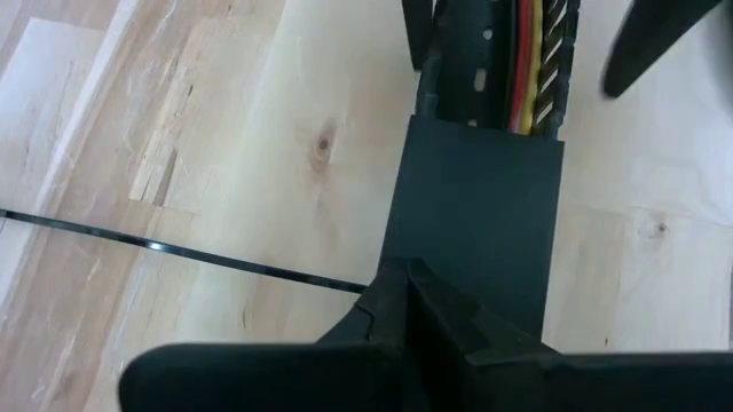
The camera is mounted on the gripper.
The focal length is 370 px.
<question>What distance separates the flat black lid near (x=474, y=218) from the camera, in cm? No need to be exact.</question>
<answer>11 centimeters</answer>
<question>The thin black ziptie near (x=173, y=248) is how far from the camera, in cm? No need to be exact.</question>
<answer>14 centimeters</answer>
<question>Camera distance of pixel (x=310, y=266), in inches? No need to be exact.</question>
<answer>5 inches</answer>
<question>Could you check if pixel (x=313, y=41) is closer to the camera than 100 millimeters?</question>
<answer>no</answer>
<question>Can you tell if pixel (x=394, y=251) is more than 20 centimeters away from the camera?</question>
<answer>no</answer>
